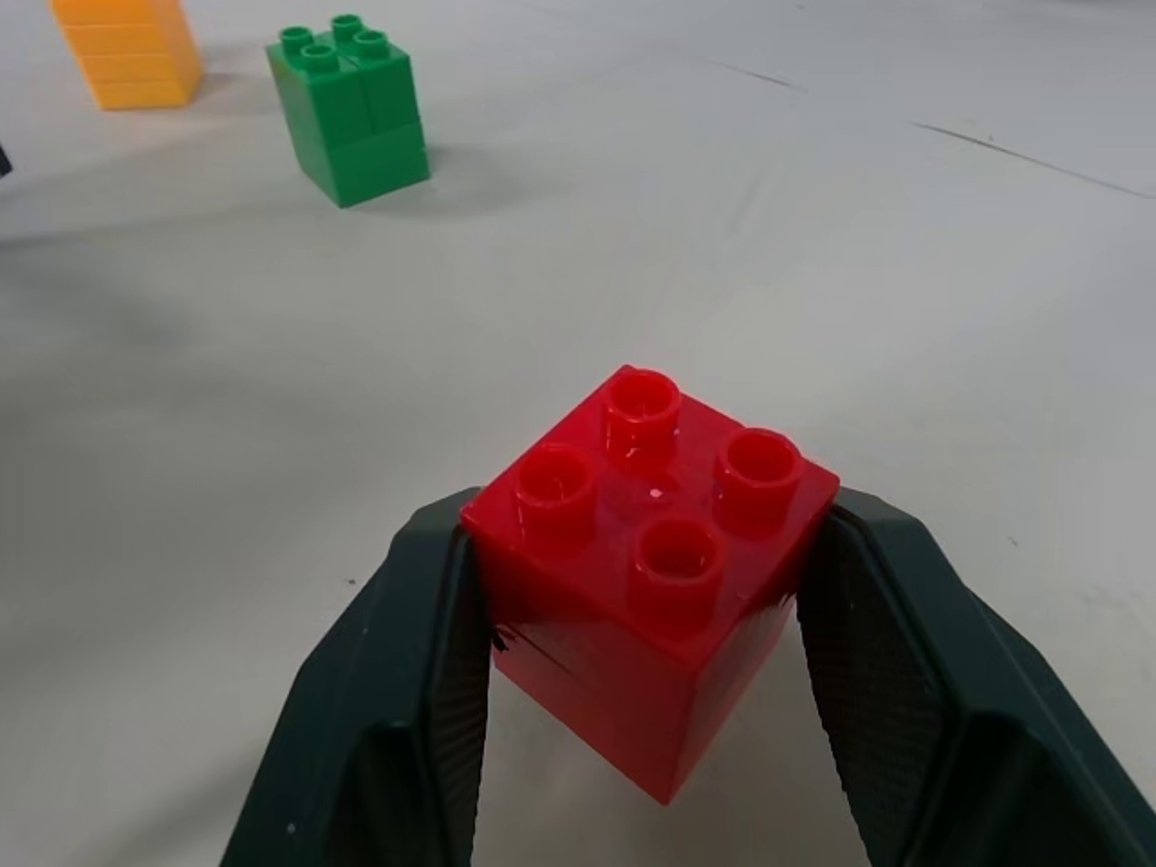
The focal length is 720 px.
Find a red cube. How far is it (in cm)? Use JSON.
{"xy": [643, 540], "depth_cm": 7.2}
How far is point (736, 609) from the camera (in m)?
0.07
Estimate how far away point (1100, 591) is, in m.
0.12
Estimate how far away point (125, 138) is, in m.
0.25
